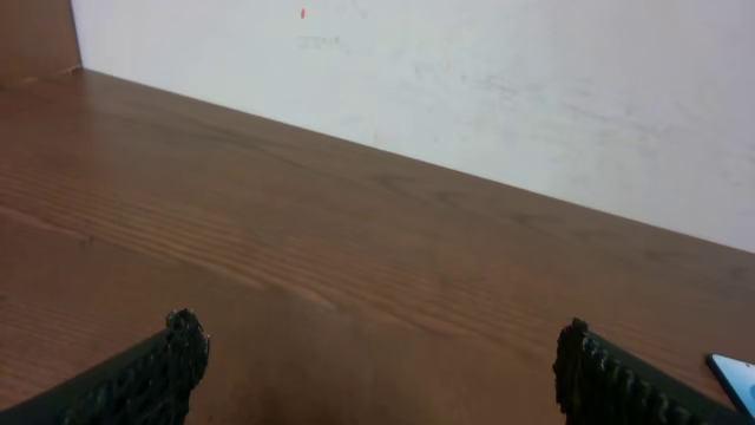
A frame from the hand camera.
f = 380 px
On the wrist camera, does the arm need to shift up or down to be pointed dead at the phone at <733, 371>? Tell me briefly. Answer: Down, as the camera sees it.
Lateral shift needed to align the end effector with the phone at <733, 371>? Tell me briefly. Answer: Around 33 cm right.
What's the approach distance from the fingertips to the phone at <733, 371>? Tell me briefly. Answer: About 19 cm.
